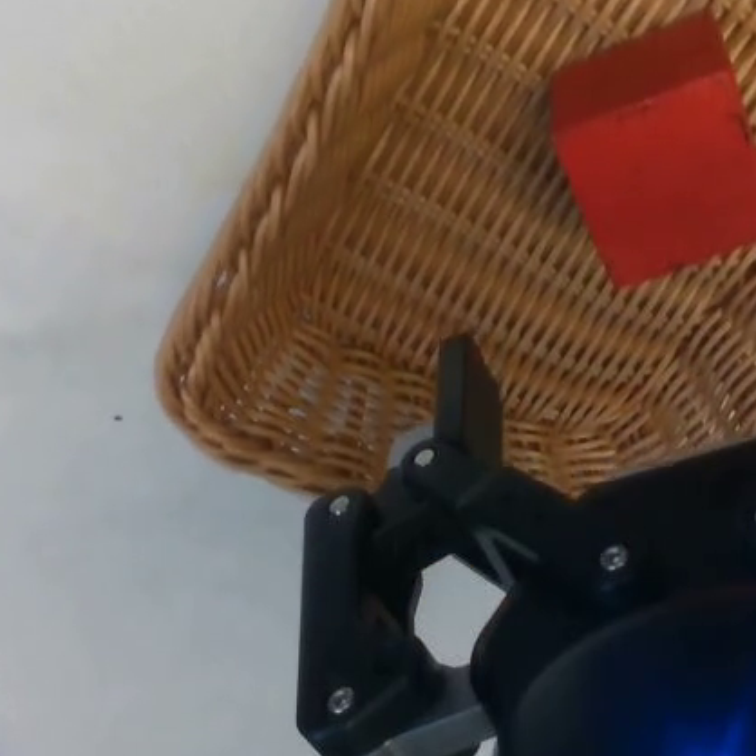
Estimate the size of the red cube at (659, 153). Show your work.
Physical span ≈ 6.6 cm
Opposite edges: (621, 45), (698, 263)
Span in the image = √((698 − 621)² + (263 − 45)²) = 231 px
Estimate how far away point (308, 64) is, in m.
0.272
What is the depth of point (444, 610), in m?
0.495
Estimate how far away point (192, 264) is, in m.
0.385
